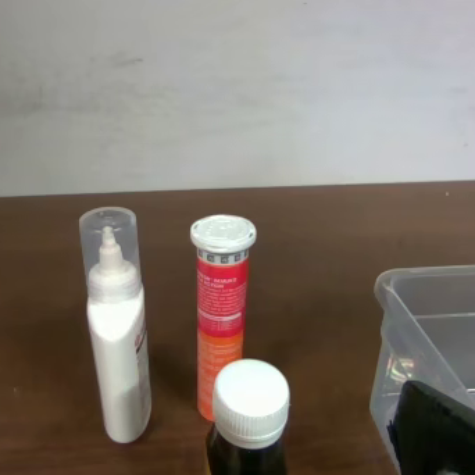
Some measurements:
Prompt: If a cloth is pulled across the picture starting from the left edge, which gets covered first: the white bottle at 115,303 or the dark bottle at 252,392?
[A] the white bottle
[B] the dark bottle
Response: A

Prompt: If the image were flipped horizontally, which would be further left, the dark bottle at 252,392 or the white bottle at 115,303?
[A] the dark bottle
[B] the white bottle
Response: A

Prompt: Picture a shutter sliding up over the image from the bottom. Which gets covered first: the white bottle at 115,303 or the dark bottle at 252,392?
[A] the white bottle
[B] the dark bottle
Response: B

